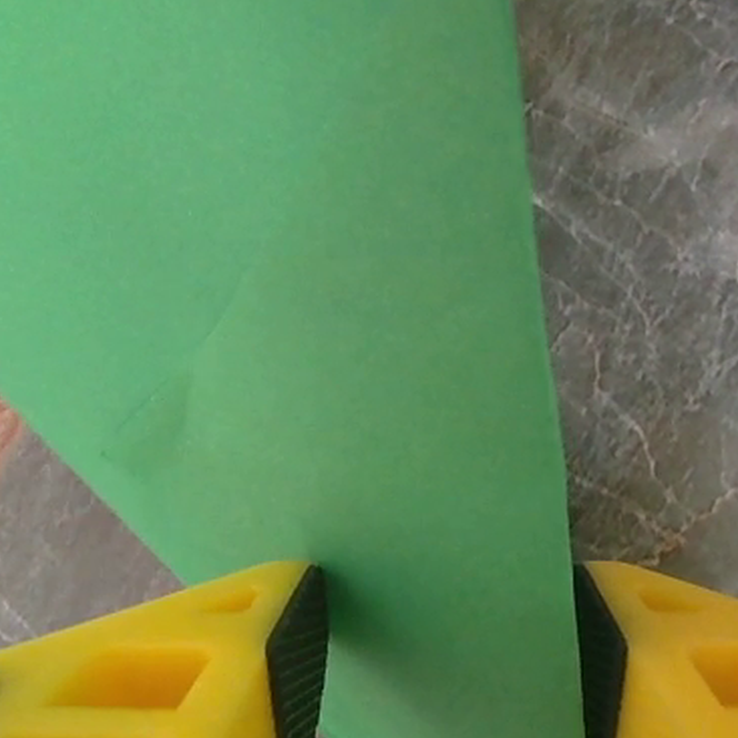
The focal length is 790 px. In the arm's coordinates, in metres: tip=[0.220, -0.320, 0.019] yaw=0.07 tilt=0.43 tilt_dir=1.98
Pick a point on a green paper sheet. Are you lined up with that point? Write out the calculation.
Green paper sheet: at (165, 91)
Going straight down, the gripper lands at: (452, 578)
Error right in the image ≈ -0.036 m
Error up in the image ≈ 0.063 m
Image right, in the arm's axes = (cos(yaw), sin(yaw)) = (cos(0.07), sin(0.07)) = (0.998, 0.070)
Image up, in the arm's axes = (-sin(yaw), cos(yaw)) = (-0.070, 0.998)
Move = error right × image right + error up × image up = -0.036 × (0.998, 0.070) + 0.063 × (-0.070, 0.998) = (-0.040, 0.060) m
Target = tip + move = (0.220, -0.320) + (-0.040, 0.060) = (0.180, -0.260) m
Length of the move = √((-0.040)² + 0.060²) = 0.072 m
Lined up (within 0.02 m)? 0.072 ≥ 0.02, so no
